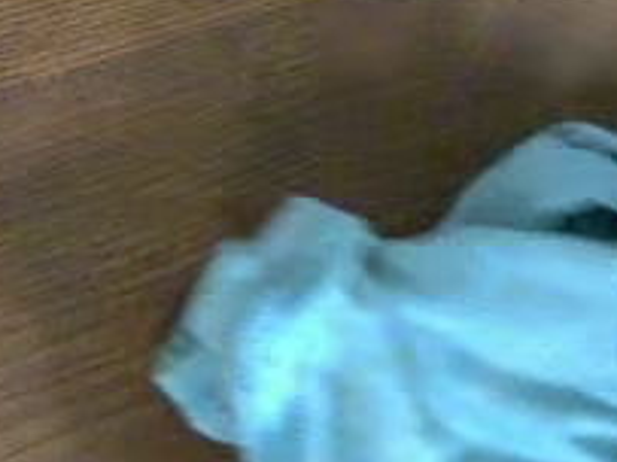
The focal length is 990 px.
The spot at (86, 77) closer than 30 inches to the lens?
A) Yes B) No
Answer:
A
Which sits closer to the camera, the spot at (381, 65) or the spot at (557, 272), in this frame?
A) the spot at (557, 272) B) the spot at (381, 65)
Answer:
A
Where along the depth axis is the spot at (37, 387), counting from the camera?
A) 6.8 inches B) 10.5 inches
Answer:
B
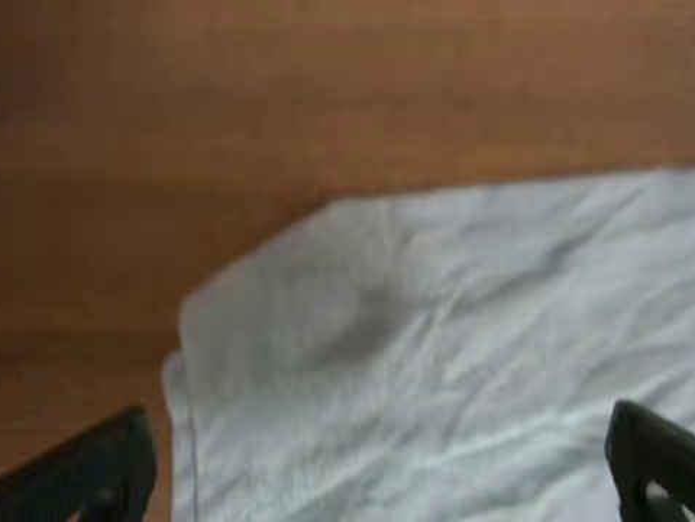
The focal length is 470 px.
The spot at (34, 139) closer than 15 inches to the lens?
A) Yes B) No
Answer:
A
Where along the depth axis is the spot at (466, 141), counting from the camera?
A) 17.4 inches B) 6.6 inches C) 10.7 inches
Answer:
B
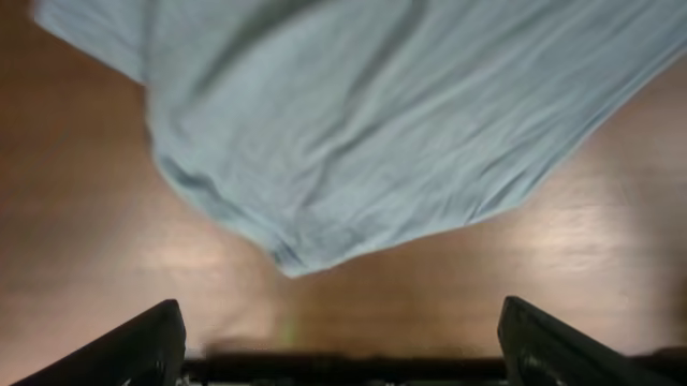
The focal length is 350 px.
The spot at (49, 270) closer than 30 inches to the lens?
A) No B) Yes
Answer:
B
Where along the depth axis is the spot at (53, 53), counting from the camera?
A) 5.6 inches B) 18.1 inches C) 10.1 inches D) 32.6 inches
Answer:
C
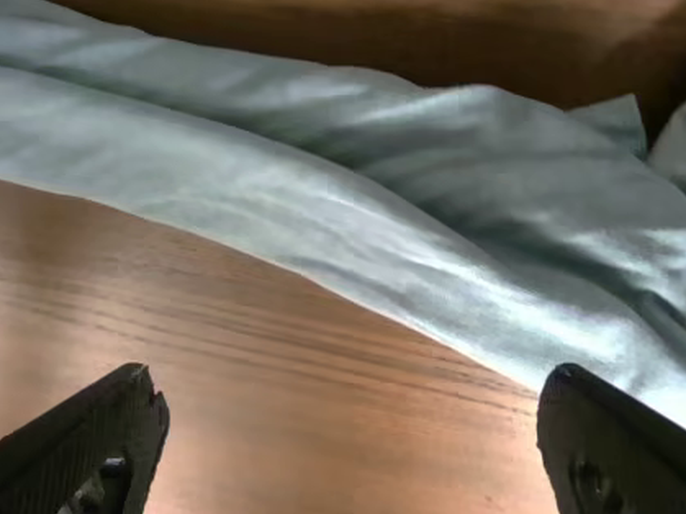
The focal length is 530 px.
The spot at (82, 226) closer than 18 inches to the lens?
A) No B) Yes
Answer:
B
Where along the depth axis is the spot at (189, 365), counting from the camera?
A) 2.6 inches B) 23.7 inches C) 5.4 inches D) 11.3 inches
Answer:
D
